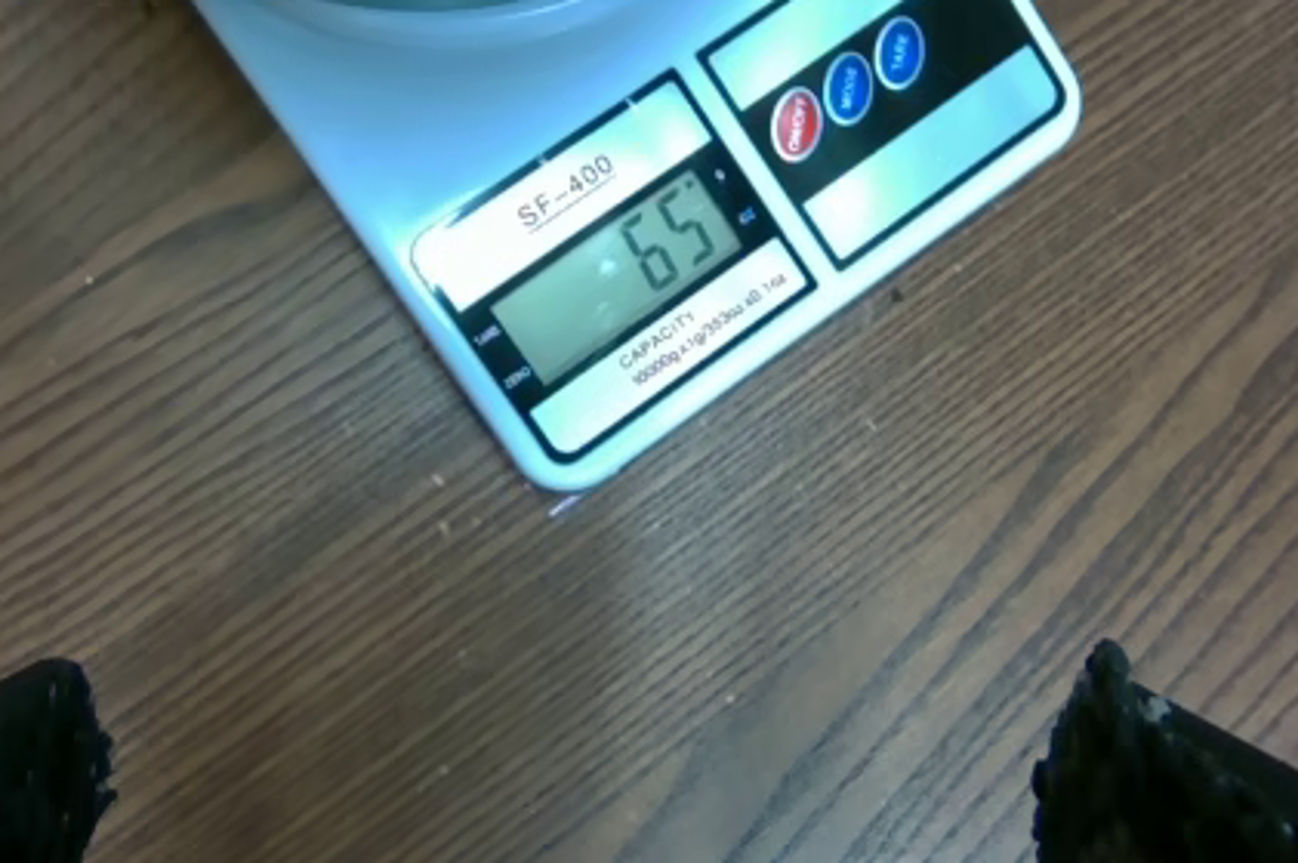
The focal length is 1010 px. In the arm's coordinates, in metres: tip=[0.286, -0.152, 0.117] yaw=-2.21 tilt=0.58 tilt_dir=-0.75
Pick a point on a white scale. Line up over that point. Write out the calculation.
White scale: pixel (636, 161)
Where the gripper would land: (549, 588)
Gap right in the picture ≈ 0.015 m
Gap up in the picture ≈ 0.090 m
Picture right, in the arm's axes = (cos(yaw), sin(yaw)) = (cos(-2.21), sin(-2.21)) = (-0.597, -0.803)
Picture up, in the arm's axes = (-sin(yaw), cos(yaw)) = (0.803, -0.597)
Move = gap right × picture right + gap up × picture up = 0.015 × (-0.597, -0.803) + 0.090 × (0.803, -0.597) = (0.063, -0.066) m
Goal = tip + move = (0.286, -0.152) + (0.063, -0.066) = (0.349, -0.218) m
Length of the move = √(0.063² + (-0.066)²) = 0.091 m
Lined up already (within 0.02 m)? 0.091 ≥ 0.02, so no
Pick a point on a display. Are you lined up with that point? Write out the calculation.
Display: pixel (642, 257)
Where the gripper would land: (549, 588)
Gap right in the picture ≈ 0.018 m
Gap up in the picture ≈ 0.070 m
Picture right, in the arm's axes = (cos(yaw), sin(yaw)) = (cos(-2.21), sin(-2.21)) = (-0.597, -0.803)
Picture up, in the arm's axes = (-sin(yaw), cos(yaw)) = (0.803, -0.597)
Move = gap right × picture right + gap up × picture up = 0.018 × (-0.597, -0.803) + 0.070 × (0.803, -0.597) = (0.045, -0.056) m
Goal = tip + move = (0.286, -0.152) + (0.045, -0.056) = (0.331, -0.208) m
Length of the move = √(0.045² + (-0.056)²) = 0.072 m
Lined up (within 0.02 m)? 0.072 ≥ 0.02, so no
